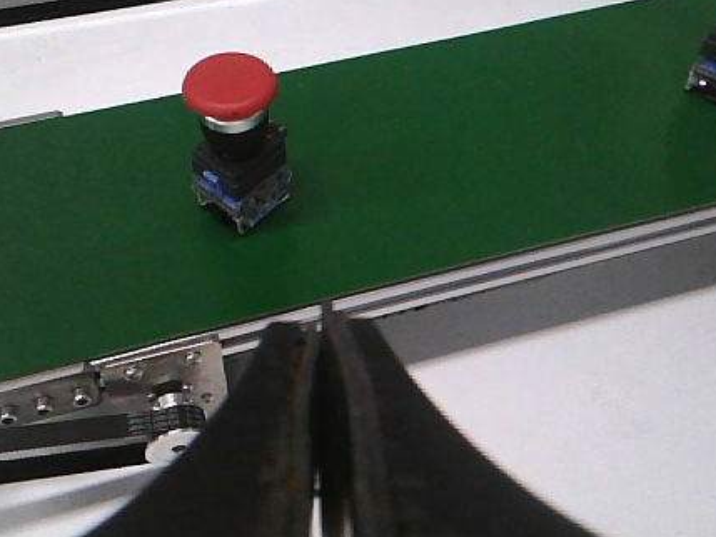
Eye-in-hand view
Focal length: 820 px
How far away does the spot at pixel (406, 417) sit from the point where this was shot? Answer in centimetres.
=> 8.6 centimetres.
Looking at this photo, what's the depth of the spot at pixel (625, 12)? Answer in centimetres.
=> 47.9 centimetres.
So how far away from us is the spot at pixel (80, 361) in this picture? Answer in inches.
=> 13.1 inches.
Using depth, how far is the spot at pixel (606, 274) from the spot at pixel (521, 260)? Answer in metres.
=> 0.100 metres.
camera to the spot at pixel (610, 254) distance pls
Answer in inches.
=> 15.3 inches.
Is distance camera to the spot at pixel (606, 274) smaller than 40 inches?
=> Yes.
